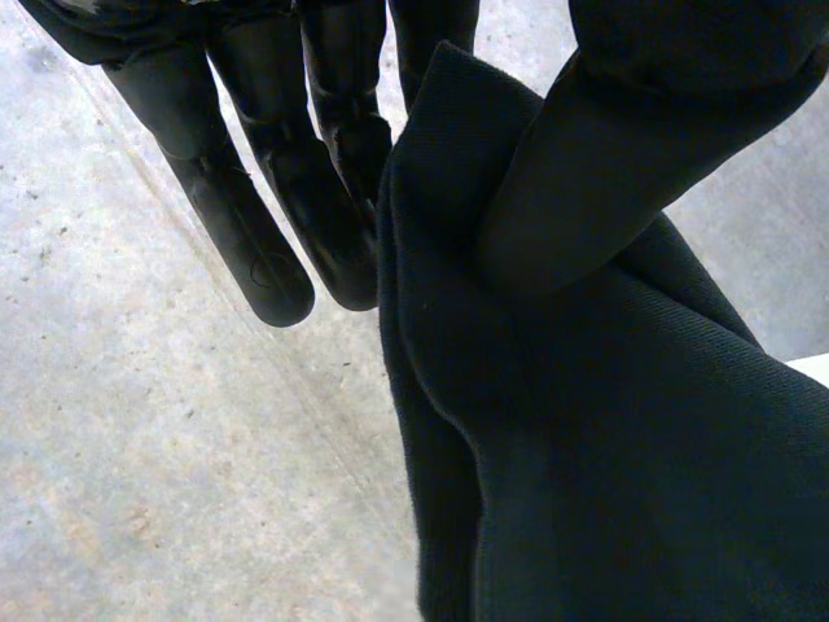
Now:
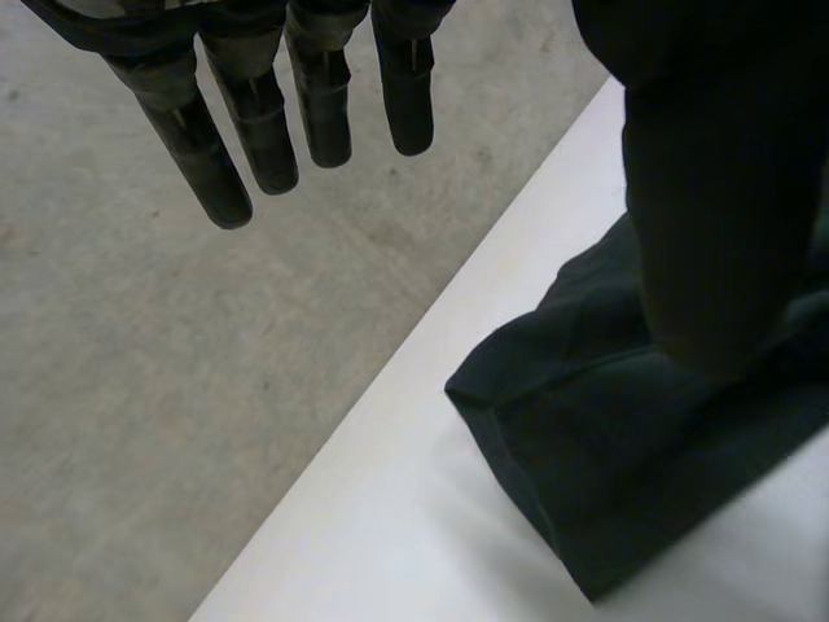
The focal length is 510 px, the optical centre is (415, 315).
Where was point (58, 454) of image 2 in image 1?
out of view
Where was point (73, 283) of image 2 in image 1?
[179, 578]
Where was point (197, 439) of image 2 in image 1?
out of view
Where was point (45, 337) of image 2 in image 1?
out of view
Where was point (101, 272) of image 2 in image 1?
[204, 572]
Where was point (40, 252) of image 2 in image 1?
[164, 546]
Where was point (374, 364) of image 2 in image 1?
out of view
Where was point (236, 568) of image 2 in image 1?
out of view
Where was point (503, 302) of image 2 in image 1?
out of view
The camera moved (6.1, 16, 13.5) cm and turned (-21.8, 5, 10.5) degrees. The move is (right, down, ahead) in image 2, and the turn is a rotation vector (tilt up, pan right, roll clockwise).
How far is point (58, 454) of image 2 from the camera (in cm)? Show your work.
Match in image 1: out of view, so can't triangulate
Estimated depth: about 52.7 cm
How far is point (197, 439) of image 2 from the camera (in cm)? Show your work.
Match in image 1: out of view, so can't triangulate
Estimated depth: about 57.6 cm
